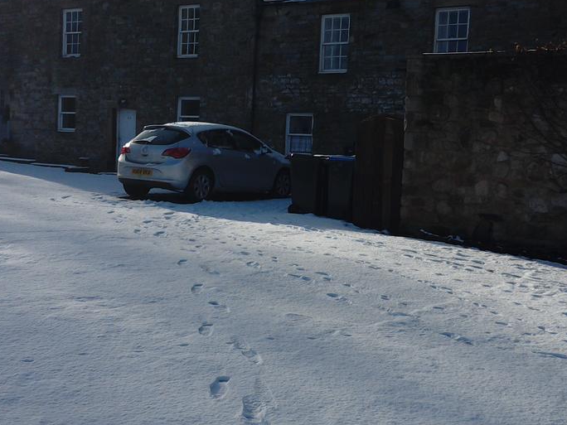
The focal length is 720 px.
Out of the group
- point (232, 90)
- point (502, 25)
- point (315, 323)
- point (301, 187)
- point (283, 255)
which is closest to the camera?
point (315, 323)

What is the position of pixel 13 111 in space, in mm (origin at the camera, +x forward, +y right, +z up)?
(25726, -9751, 3659)

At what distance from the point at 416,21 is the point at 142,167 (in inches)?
323

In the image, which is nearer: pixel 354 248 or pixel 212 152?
pixel 354 248

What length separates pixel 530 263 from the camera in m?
9.01

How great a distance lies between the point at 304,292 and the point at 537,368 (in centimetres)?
224

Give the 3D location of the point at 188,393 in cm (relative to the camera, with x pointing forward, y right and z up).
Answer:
(397, -52, -99)

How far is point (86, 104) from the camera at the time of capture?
23776mm

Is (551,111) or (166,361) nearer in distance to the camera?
(166,361)

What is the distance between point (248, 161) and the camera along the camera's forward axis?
14353 mm

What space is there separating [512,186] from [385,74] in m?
8.62

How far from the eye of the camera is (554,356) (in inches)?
197

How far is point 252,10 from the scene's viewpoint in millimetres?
20069

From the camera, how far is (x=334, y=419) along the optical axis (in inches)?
148

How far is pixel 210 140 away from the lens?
13.7m

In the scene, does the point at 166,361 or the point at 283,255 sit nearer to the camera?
the point at 166,361

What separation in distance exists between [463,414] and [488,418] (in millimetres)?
128

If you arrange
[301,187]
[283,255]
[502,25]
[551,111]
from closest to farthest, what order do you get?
1. [283,255]
2. [551,111]
3. [301,187]
4. [502,25]

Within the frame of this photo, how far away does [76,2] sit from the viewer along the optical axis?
23.9 meters

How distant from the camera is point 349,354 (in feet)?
15.7

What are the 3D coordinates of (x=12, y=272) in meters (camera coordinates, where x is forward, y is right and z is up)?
(6.52, -2.45, -0.54)

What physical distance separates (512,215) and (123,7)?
16667 mm

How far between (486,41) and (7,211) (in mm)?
11424
